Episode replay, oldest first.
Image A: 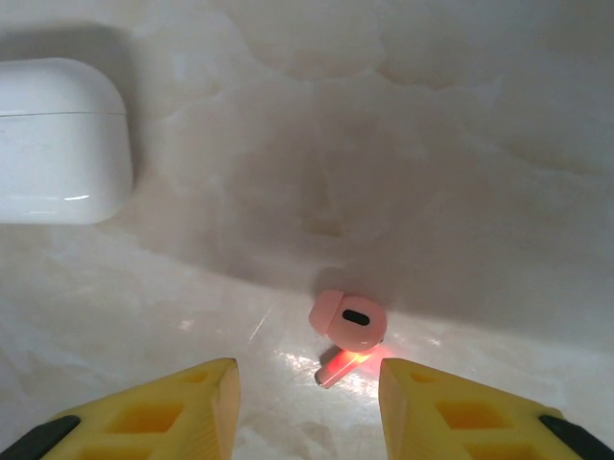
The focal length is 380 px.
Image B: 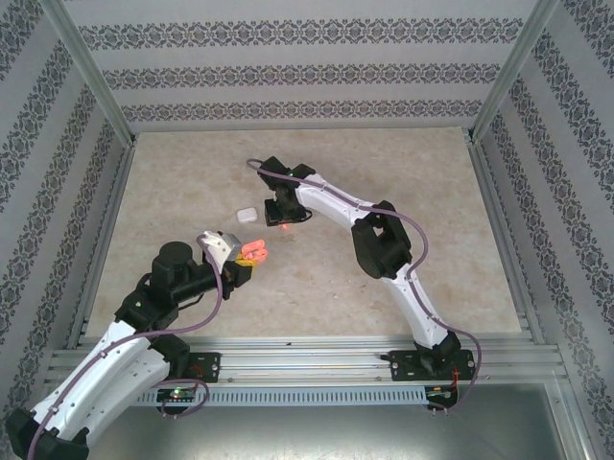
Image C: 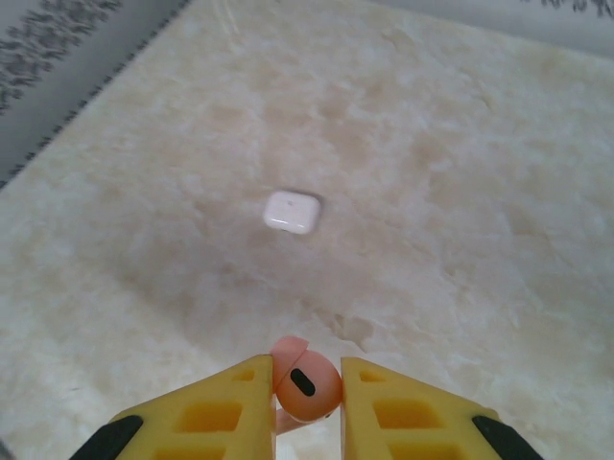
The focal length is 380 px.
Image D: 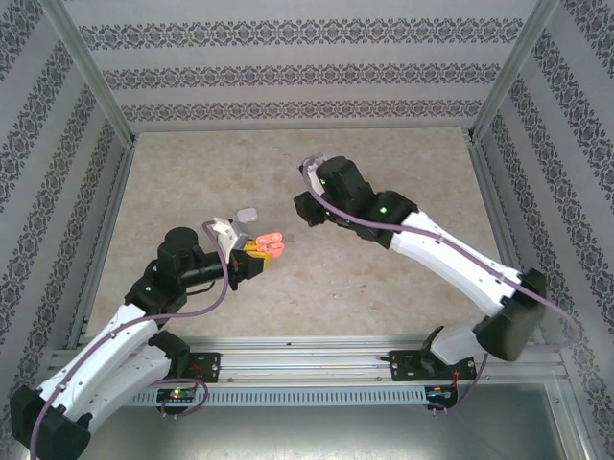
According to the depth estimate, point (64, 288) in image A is 131 mm from the camera.
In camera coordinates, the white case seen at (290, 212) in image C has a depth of 400 mm.
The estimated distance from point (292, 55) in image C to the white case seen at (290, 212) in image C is 265 mm.
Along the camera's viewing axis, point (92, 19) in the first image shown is 107 mm out.
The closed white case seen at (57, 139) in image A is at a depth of 95 mm.
